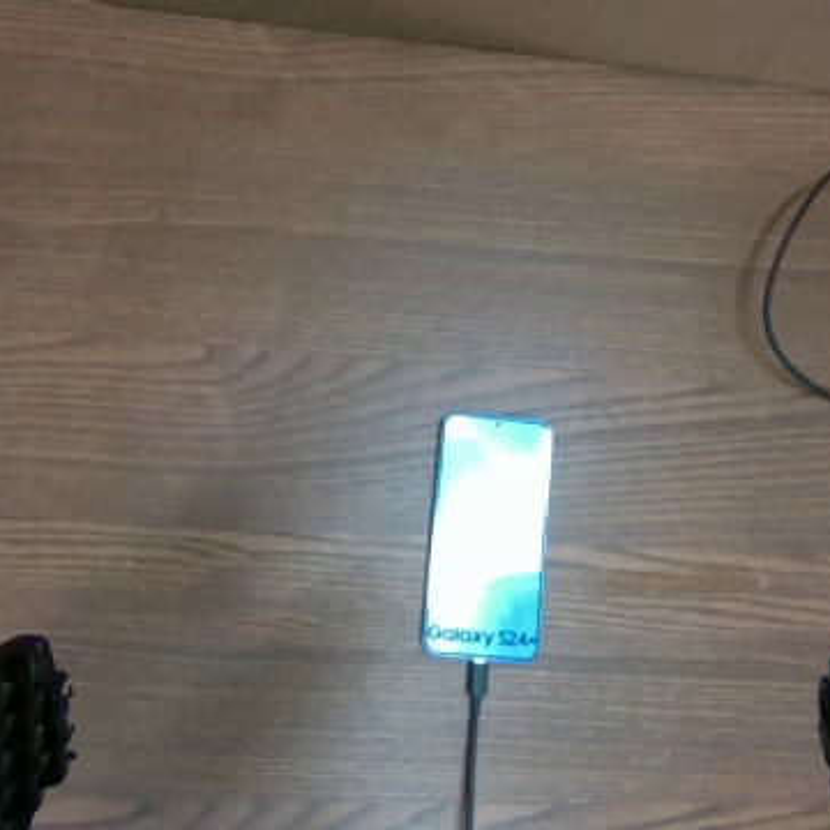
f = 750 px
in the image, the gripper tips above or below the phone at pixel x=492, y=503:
below
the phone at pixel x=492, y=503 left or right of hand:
right
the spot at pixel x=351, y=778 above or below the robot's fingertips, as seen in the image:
below
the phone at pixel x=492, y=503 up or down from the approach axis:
down
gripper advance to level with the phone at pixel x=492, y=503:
351 mm
